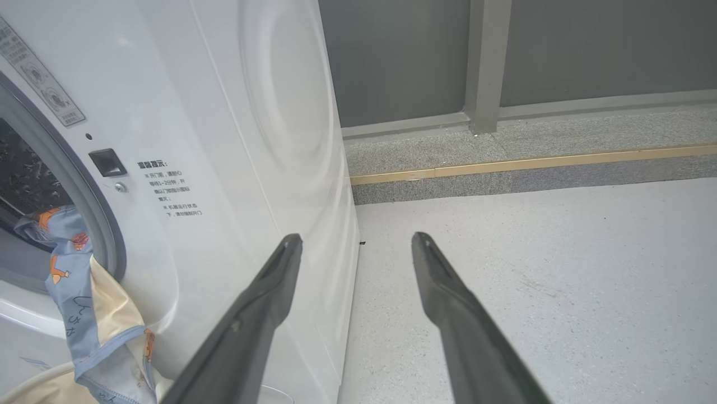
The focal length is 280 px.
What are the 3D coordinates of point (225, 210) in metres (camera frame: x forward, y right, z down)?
(0.214, -0.103, 0.007)

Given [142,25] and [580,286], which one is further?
[580,286]

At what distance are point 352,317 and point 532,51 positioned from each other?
101.8 cm

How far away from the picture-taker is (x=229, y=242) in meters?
0.230

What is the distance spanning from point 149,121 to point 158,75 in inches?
1.29

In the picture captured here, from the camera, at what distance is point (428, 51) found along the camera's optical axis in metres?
0.935

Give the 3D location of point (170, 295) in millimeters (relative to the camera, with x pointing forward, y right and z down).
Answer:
(304, -209, 106)

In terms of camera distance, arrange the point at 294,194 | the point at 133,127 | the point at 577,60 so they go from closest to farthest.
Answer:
the point at 133,127, the point at 294,194, the point at 577,60

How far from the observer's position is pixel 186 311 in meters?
0.295

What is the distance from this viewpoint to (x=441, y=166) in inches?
35.49

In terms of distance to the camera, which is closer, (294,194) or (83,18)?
(83,18)

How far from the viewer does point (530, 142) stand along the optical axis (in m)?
0.930

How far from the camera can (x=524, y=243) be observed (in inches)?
28.82

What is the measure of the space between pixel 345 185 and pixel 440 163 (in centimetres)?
41.1

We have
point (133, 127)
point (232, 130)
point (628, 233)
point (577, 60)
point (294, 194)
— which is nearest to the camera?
point (133, 127)

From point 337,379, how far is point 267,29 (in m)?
0.523

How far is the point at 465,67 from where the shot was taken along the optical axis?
3.132ft

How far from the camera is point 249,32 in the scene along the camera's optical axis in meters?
0.248

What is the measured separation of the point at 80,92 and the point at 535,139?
1.119 m

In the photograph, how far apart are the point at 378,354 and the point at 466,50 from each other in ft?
3.159

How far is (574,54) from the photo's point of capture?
0.898 meters

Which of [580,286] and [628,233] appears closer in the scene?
[580,286]

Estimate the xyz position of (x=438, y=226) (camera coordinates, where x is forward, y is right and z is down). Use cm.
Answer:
(84.0, 24.9, 7.7)
